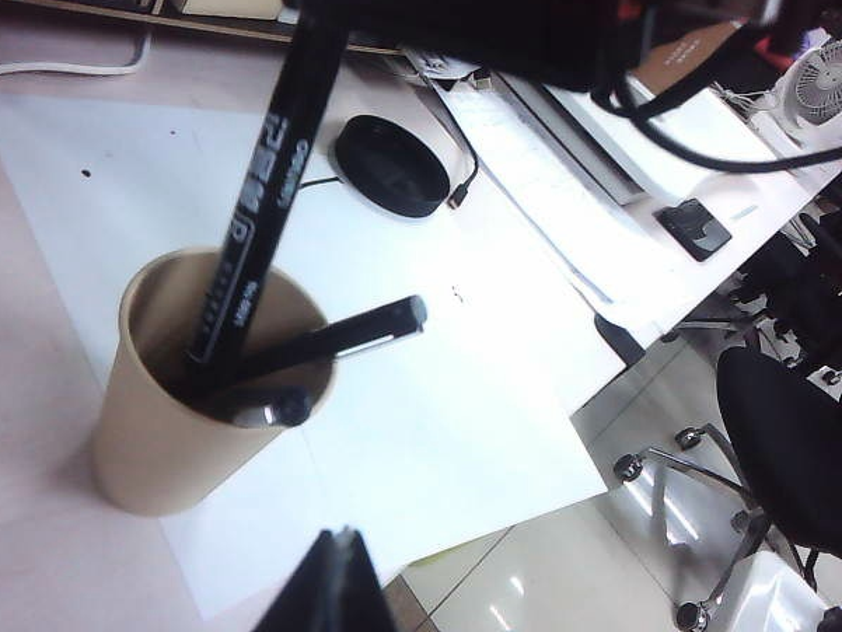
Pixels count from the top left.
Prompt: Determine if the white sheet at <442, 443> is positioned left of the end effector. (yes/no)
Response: no

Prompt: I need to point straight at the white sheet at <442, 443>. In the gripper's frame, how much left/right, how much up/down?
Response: right 28 mm; down 172 mm

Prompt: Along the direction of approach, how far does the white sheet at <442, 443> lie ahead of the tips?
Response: 216 mm

